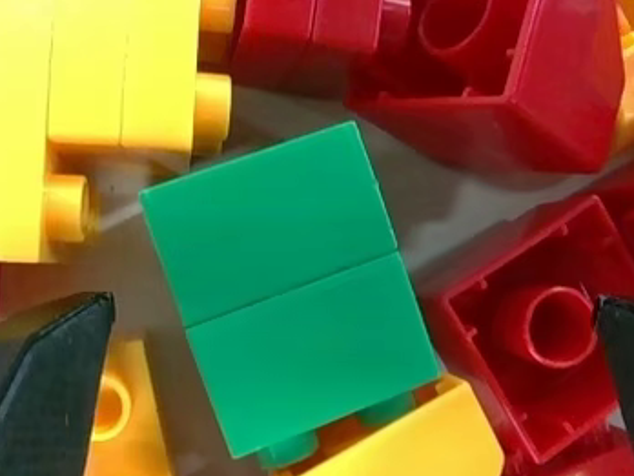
Measured from the camera, the green block at (288, 281) is 0.096 m away.
The estimated distance from the green block at (288, 281) to the point at (81, 121) is 0.034 m.
The estimated depth of the point at (81, 121) from the camera is 0.091 m.
The point at (59, 194) is at a depth of 0.091 m.
The point at (620, 170) has a depth from the camera of 0.123 m.
From the viewpoint of this photo, the point at (314, 143) is 0.095 m away.
